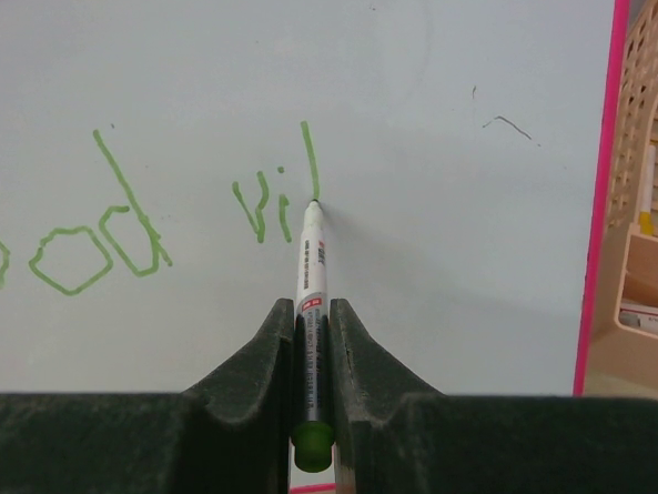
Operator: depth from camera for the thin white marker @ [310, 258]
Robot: Approximately 175mm
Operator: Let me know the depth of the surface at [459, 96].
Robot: Approximately 204mm
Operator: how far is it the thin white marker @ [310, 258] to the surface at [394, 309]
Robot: Approximately 86mm
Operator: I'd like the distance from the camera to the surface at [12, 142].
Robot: Approximately 206mm
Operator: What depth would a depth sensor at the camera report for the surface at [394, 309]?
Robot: Approximately 245mm
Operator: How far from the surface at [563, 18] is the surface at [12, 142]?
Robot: Approximately 235mm
